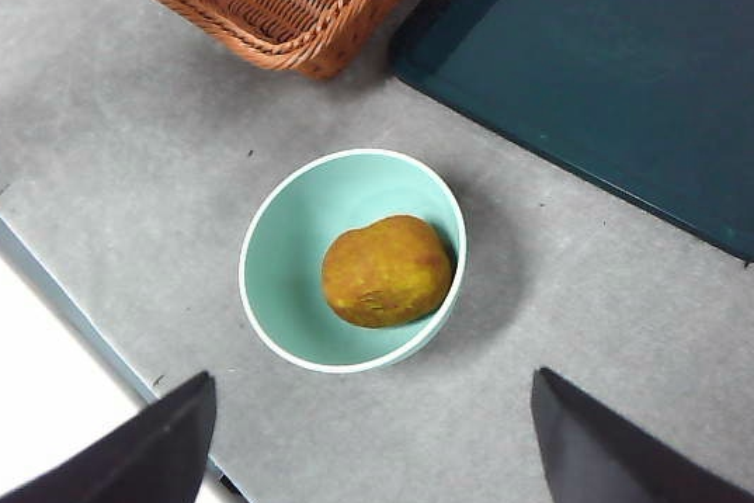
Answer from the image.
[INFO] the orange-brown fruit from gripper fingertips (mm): 195
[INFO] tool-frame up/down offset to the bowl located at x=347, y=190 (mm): 34 down
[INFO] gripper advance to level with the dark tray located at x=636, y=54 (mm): 278
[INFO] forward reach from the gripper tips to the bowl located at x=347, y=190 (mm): 246
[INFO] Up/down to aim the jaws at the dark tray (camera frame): up
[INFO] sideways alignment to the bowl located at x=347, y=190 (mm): 15 to the left
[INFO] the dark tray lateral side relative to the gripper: right
